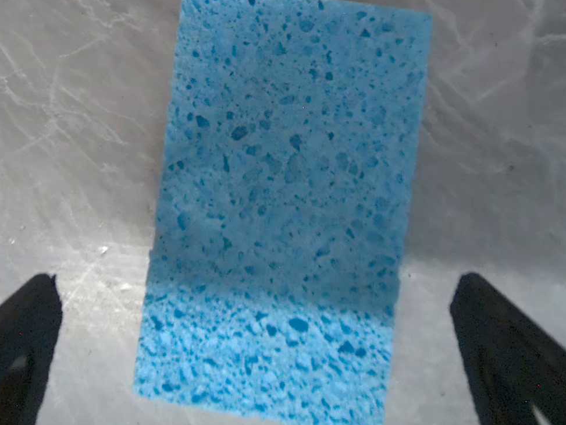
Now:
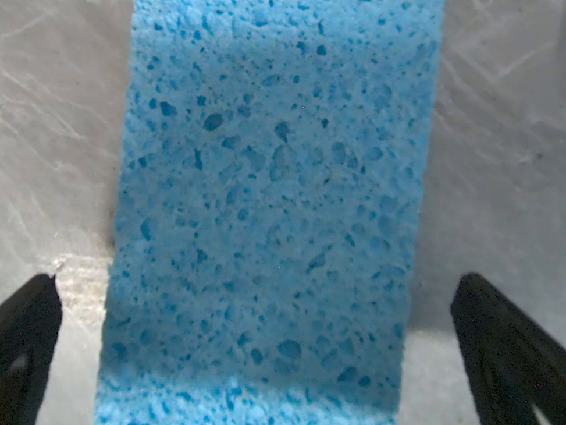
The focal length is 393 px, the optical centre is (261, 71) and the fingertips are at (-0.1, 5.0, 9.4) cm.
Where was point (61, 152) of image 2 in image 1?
[107, 155]
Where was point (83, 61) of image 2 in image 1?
[128, 79]
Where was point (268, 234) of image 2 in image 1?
[282, 227]
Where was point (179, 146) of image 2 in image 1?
[210, 152]
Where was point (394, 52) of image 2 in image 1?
[389, 79]
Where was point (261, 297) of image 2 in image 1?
[276, 279]
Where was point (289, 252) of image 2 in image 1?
[300, 242]
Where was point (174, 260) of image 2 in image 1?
[204, 247]
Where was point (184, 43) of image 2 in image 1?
[217, 67]
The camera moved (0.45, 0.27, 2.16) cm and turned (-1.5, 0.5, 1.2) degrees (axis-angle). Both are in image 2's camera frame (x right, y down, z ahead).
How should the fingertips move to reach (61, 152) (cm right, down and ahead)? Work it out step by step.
In image 1: (107, 155)
Lens distortion: small
Corrected for the turn = (107, 155) rotated by (1.5, -0.5, -1.2) degrees = (106, 148)
Parallax in x = 106 − 61 = 45 px
Pixels from centre = 106 − 261 = -155 px
Depth = (focal length × move right − pixels from centre × move ahead) / parallax = (393 × 0.45 − (-155) × 2.16) / 45 = (176.85 − (-334.8)) / 45 = 511.65 / 45 = 11.4 cm
Right of the camera = (x − centre x) × depth / focal length = (61 − 261) × 11.4 / 393 = -5.8 cm
Down from the camera = (y − centre y) × depth / focal length = (152 − 71) × 11.4 / 393 = 2.3 cm
Offset = (right, down, depth) − fingertips = (-5.8, 2.3, 11.4) − (-0.1, 5.0, 9.4) = (-5.7, -2.7, 2.0) cm
Would closing now pinch that exact spot? no
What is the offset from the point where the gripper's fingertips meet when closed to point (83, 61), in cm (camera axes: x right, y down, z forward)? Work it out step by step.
In image 1: (128, 79)
Lens distortion: small
Corrected for the turn = (128, 79) rotated by (1.5, -0.5, -1.2) degrees = (124, 72)
Parallax in x = 124 − 83 = 41 px
Pixels from centre = 124 − 261 = -137 px
Depth = (focal length × move right − pixels from centre × move ahead) / parallax = (393 × 0.45 − (-137) × 2.16) / 41 = (176.85 − (-295.92)) / 41 = 472.77 / 41 = 11.5 cm
Right of the camera = (x − centre x) × depth / focal length = (83 − 261) × 11.5 / 393 = -5.2 cm
Down from the camera = (y − centre y) × depth / focal length = (61 − 71) × 11.5 / 393 = -0.3 cm
Offset = (right, down, depth) − fingertips = (-5.2, -0.3, 11.5) − (-0.1, 5.0, 9.4) = (-5.1, -5.3, 2.1) cm
Would closing now pinch that exact spot? no
